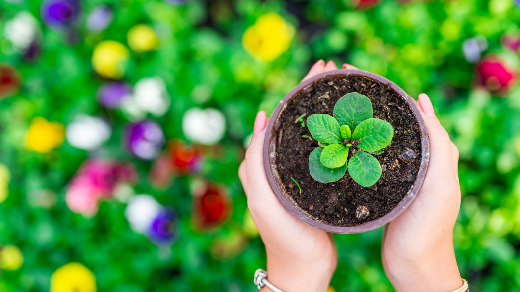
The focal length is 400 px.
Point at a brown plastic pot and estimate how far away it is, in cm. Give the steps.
Location: (301, 212)
Opposite edges: (263, 155), (427, 163)
Apparent size = √((427 - 263)² + (163 - 155)²) = 164 px
Physical size ≈ 12.5 cm
Depth = focal length · physical size / apparent size = 400 · 12.5 / 164 = 30.5 cm
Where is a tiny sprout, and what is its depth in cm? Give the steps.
Location: (346, 137)
Opposite edges: (335, 180), (363, 95)
Apparent size = √((363 - 335)² + (180 - 95)²) = 89 px
Physical size ≈ 6.5 cm
Depth = focal length · physical size / apparent size = 400 · 6.5 / 89 = 29.2 cm
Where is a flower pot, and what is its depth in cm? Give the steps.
Location: (346, 191)
Opposite edges: (265, 158), (429, 150)
Apparent size = √((429 - 265)² + (158 - 150)²) = 164 px
Physical size ≈ 12.9 cm
Depth = focal length · physical size / apparent size = 400 · 12.9 / 164 = 31.5 cm
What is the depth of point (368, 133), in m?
0.283
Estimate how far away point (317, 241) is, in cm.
35.4
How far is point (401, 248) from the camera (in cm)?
33.2
